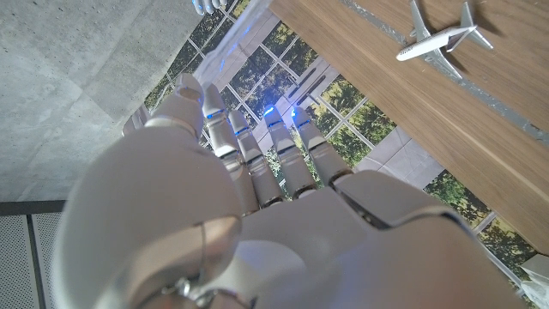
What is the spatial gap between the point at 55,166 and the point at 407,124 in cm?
157.1

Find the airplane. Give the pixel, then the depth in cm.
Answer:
(437, 39), 24.7 cm

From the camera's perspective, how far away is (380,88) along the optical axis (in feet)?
1.584

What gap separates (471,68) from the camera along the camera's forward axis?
25.9cm

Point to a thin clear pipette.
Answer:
(230, 53)

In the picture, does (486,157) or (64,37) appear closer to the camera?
(486,157)

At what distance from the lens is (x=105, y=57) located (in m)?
0.816

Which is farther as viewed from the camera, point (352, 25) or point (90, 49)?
point (90, 49)

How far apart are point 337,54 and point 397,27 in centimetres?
24.6

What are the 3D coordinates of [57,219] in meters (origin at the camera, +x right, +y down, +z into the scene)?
(-1.226, 0.321, 1.107)

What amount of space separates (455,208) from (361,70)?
0.387 meters

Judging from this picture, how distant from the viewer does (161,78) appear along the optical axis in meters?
0.980

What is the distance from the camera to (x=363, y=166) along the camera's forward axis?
1.817ft

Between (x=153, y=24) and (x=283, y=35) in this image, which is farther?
(x=153, y=24)

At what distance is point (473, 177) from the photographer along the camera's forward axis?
417mm

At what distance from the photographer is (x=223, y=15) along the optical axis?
88.1 centimetres

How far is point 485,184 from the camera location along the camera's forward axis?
1.317ft

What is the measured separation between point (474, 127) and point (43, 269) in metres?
1.703

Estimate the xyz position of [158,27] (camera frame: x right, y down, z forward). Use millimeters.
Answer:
(-500, -536, 858)
